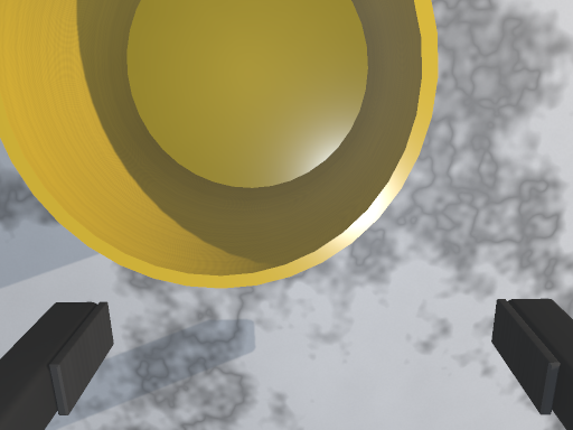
Q: From the jaws, how far left or right is the mug?
A: left: 29 mm
Q: Horizontal alignment with the spot at (539, 149) requires moving which way, left or right?
A: right
Q: Identify whether the end effector should move up or down in the wrist image to point at the mug.
A: up
Q: Test item: indicate whether the spot at (242, 33) is located left or right of the gripper.
A: left
Q: Forward gap along the gripper's axis between gripper tips and the mug?
A: 50 mm
Q: What's the remaining forward stroke to the spot at (313, 102)?
A: 50 mm
Q: How far ahead along the tool axis is the spot at (242, 33) from the TCP?
A: 50 mm
